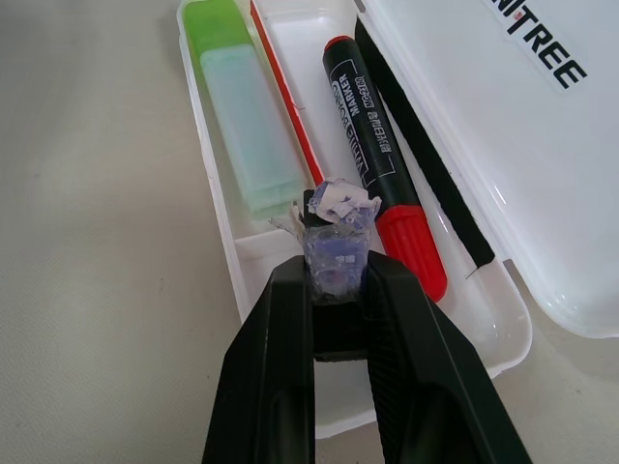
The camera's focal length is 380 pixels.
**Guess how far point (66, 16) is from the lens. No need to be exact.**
19 centimetres

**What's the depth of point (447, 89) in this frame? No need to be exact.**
15 centimetres

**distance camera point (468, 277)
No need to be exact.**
13 centimetres

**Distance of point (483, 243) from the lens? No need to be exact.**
13 centimetres

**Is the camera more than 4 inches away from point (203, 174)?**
yes

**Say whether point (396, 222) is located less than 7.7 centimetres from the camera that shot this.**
no

